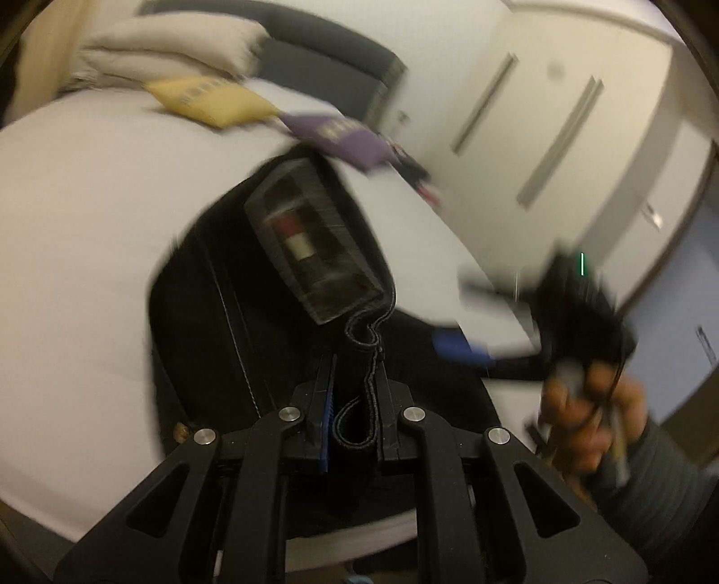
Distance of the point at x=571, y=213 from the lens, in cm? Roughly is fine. 116 centimeters.
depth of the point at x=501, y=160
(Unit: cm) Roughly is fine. 157 centimeters.
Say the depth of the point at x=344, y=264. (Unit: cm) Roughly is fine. 13 centimeters.
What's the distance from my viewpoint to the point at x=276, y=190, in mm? 129 millimeters.
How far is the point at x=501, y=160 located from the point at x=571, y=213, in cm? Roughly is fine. 66 centimeters.
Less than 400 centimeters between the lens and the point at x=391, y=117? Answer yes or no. Yes.
